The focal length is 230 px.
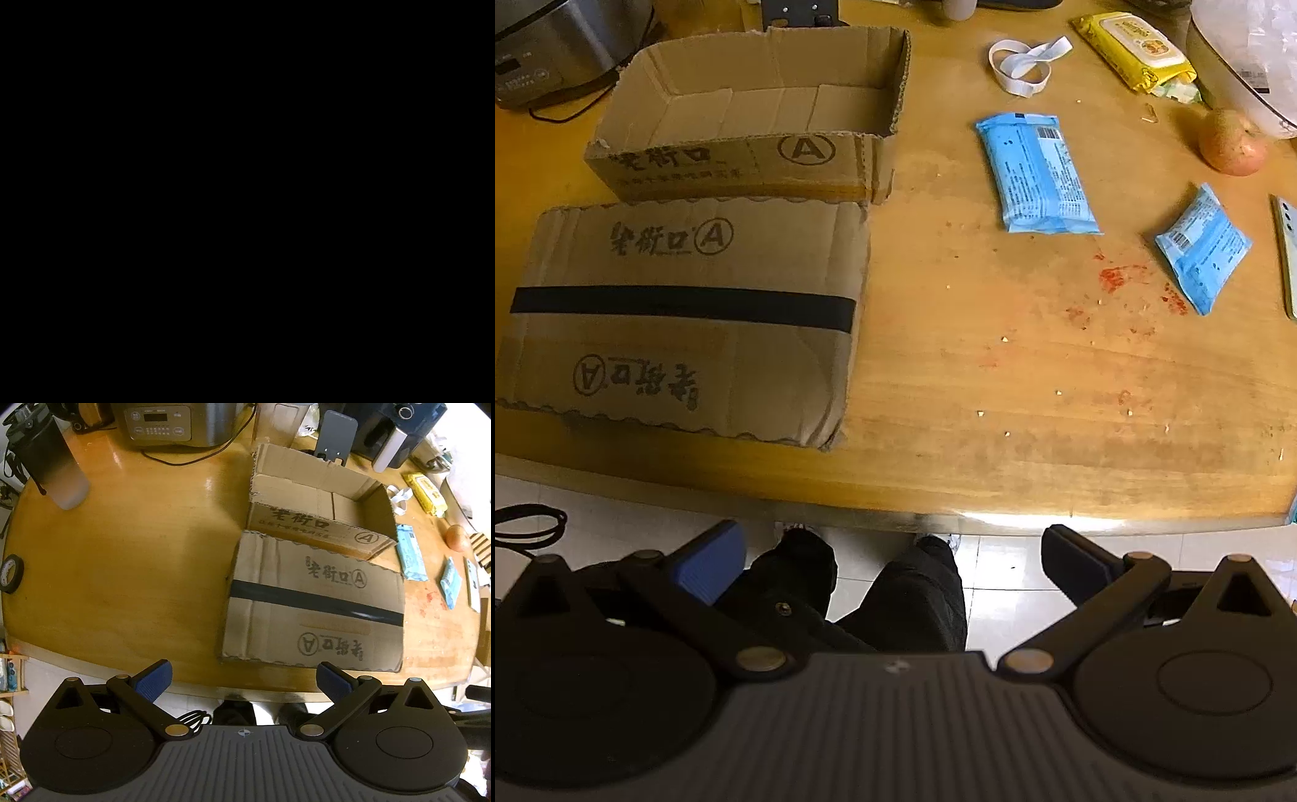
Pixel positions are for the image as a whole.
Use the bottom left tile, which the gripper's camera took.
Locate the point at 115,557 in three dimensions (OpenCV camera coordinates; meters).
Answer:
(-0.175, -0.097, 0.274)

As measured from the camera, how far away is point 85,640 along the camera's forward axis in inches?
10.10

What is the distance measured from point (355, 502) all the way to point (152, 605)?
35.8 cm

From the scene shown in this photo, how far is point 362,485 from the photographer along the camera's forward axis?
10.77 inches

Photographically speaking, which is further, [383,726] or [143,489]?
[143,489]

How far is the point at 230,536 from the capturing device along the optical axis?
305mm

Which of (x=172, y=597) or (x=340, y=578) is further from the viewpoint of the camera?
(x=172, y=597)

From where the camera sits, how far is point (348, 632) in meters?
0.23

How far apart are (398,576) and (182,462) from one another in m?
0.37

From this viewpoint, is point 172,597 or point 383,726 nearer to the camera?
point 383,726

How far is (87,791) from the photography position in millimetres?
35

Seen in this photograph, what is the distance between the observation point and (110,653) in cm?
26.1

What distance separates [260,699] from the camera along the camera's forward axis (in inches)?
10.79

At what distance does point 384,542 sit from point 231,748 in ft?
1.00

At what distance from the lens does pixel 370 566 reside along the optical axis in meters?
0.24

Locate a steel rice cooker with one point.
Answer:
(172, 424)

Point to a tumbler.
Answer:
(58, 470)

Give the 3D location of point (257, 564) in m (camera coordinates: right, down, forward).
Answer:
(0.014, -0.061, 0.218)

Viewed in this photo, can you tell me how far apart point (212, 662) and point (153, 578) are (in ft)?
0.44
